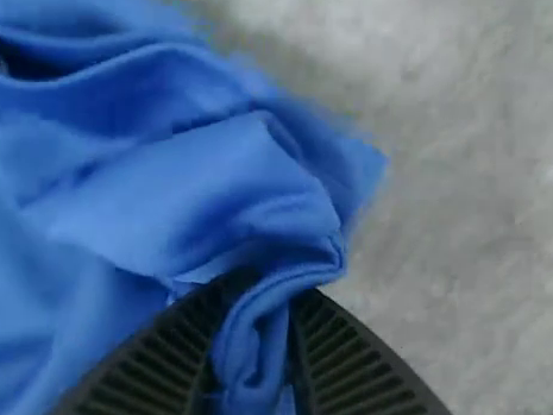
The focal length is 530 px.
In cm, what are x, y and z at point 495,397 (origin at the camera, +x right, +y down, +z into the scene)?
(8.1, 7.0, 19.7)

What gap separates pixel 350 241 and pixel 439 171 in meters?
0.039

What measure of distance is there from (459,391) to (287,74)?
12.8 centimetres

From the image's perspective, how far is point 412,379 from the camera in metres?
0.093

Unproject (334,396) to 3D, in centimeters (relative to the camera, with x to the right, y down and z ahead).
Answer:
(1.0, 3.2, 9.2)

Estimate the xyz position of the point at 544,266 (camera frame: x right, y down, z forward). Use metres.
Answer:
(0.098, 0.022, 0.193)

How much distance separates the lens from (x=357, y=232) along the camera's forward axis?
0.582 feet

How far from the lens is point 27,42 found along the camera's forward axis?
138 mm

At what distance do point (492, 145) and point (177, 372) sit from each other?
0.136m

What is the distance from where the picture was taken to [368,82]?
0.171 meters

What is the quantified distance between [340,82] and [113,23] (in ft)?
0.227

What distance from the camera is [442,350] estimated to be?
0.190 m

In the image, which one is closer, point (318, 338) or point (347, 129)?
point (318, 338)

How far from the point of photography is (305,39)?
0.165m

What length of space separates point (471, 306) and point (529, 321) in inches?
0.99

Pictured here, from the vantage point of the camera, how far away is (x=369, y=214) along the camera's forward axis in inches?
6.98

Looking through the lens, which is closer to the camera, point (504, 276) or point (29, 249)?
point (29, 249)

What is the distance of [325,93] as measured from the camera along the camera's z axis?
16.9 centimetres

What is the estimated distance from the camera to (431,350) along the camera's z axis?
0.620 ft

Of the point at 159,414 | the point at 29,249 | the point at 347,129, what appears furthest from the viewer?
the point at 347,129

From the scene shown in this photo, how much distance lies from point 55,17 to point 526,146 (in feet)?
0.505

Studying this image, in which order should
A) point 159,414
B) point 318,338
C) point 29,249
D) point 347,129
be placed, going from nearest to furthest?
point 159,414 → point 318,338 → point 29,249 → point 347,129

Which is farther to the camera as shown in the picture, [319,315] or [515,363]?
[515,363]
